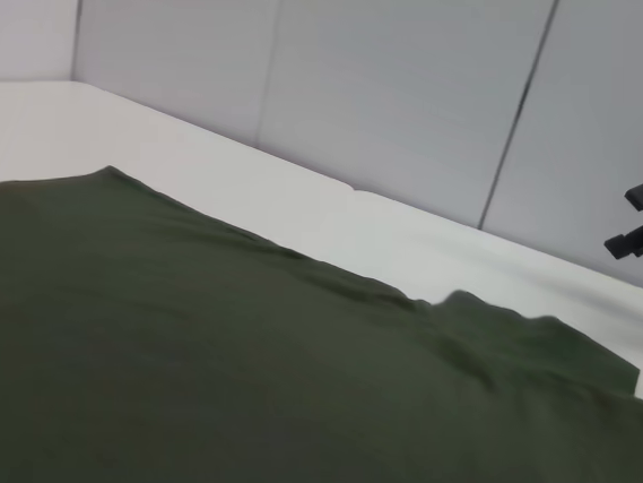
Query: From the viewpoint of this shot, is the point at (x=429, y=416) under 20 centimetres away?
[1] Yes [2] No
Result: 2
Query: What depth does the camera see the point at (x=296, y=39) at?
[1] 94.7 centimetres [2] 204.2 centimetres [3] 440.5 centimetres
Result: 1
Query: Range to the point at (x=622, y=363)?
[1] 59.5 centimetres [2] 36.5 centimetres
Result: 1
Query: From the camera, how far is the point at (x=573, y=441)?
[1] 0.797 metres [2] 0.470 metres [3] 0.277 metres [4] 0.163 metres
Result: 2
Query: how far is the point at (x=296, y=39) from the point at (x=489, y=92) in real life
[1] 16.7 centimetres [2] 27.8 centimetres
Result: 2
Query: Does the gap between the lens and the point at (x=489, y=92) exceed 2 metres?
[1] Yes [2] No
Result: 2
